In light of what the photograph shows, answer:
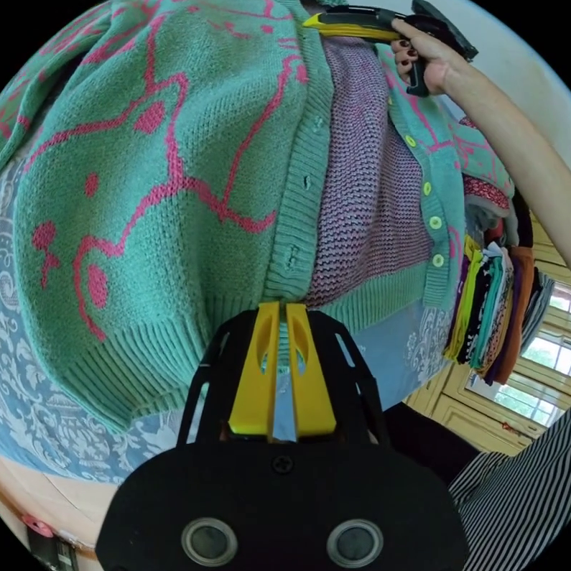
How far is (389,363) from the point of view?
1.267ft

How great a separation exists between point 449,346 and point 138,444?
0.90m

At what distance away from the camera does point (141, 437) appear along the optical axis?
0.528ft

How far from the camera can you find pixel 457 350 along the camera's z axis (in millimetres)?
553

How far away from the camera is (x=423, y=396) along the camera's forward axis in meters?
1.57

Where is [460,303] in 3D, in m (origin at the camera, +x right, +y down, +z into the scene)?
(0.633, 0.043, 0.570)

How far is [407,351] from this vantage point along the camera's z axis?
42.3 centimetres

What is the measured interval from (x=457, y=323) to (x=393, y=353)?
0.43 m

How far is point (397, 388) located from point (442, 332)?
289 mm

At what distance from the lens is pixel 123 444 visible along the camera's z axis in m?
0.15

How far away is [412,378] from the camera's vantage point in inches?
18.14

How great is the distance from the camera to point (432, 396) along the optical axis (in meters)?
1.51

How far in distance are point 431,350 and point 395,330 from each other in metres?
0.27

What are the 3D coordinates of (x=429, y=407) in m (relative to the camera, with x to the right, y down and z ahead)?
(1.488, 1.180, 1.486)

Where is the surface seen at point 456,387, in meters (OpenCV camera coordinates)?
(1.680, 0.921, 1.367)

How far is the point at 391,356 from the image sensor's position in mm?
387
